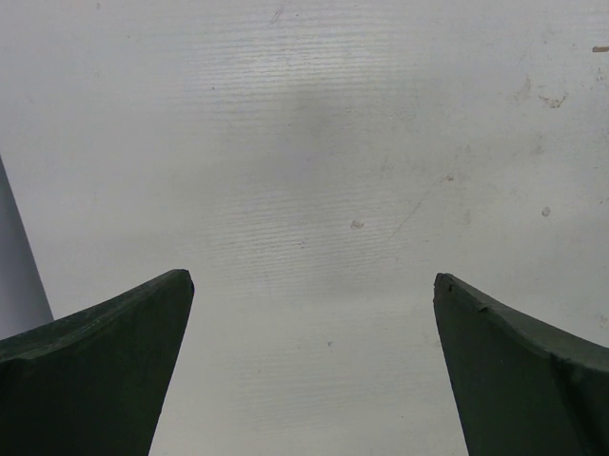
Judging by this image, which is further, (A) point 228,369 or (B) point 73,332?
(A) point 228,369

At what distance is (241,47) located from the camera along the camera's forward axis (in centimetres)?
25.7

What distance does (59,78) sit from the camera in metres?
0.263

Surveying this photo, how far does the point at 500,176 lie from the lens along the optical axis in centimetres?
27.9

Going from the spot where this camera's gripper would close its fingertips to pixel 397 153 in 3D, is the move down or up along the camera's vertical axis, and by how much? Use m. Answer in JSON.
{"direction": "up", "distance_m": 0.069}

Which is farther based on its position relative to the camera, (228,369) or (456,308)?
(228,369)

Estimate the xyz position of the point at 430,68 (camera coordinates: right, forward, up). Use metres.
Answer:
(0.081, 0.259, 0.102)

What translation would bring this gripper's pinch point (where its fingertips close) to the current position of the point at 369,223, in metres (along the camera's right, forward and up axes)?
(0.044, 0.141, 0.022)

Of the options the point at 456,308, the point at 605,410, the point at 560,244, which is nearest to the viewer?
the point at 605,410

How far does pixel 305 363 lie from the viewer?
0.325 metres

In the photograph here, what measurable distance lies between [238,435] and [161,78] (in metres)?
0.284

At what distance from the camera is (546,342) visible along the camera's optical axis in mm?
80

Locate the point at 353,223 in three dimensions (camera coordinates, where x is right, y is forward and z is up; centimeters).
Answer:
(3.5, 29.0, 0.3)

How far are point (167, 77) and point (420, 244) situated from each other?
0.664ft

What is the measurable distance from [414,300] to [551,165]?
13.6cm

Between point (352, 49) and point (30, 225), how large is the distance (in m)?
0.247

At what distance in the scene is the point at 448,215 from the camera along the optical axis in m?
0.288

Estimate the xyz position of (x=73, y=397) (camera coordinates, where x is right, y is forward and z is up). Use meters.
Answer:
(-0.045, 0.082, -0.033)

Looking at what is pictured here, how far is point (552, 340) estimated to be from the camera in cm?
8.2

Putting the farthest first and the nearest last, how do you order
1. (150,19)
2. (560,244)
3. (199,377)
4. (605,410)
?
(199,377)
(560,244)
(150,19)
(605,410)

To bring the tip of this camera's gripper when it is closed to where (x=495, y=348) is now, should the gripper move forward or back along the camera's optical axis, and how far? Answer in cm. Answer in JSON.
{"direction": "back", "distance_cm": 5.8}

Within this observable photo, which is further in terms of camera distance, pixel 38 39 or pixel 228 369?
pixel 228 369

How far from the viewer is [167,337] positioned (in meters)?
0.129

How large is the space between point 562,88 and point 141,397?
0.296m

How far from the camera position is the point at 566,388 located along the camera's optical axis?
64 millimetres

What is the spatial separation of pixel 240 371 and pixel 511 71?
29.2 cm

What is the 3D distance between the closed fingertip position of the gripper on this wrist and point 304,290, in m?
0.159
